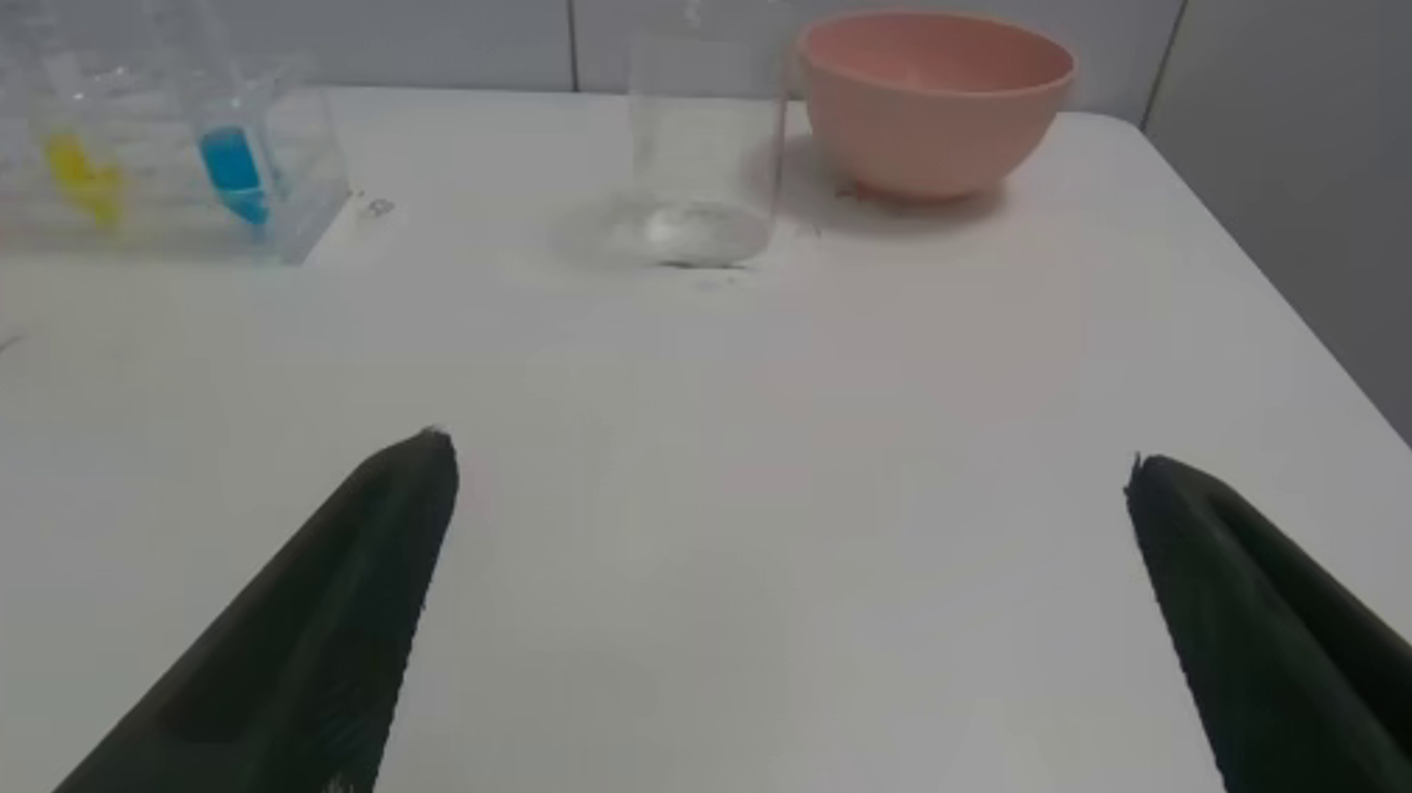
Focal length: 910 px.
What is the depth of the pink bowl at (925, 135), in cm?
45.9
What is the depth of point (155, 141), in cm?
43.0
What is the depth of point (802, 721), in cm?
25.8
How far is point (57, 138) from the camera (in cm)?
42.3
